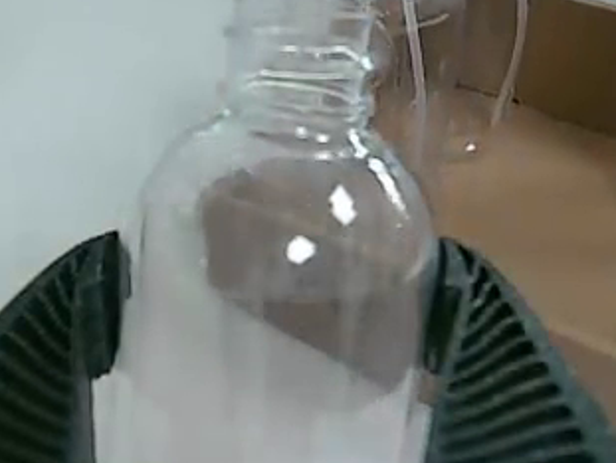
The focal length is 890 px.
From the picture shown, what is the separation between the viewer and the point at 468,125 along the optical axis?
373 millimetres

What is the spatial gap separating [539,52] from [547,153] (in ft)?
0.136

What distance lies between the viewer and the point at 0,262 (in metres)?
0.318

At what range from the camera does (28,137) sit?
1.225 feet

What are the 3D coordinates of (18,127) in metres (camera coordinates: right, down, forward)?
(-0.124, -0.045, 0.378)

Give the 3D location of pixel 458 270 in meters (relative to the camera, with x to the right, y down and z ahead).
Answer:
(0.022, 0.006, 0.132)

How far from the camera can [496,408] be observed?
10.3 cm

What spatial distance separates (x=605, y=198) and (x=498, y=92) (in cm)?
6.2

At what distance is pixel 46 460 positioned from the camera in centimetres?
9.6

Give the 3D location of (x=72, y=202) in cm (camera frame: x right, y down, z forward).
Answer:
(-9.1, -1.1, 34.3)

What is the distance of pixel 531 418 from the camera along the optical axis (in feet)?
0.329

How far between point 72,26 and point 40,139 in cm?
9.5

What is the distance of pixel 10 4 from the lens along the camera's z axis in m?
0.455

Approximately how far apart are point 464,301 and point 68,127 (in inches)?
11.38

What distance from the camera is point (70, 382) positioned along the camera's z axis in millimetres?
107

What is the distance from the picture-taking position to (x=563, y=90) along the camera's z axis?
371mm
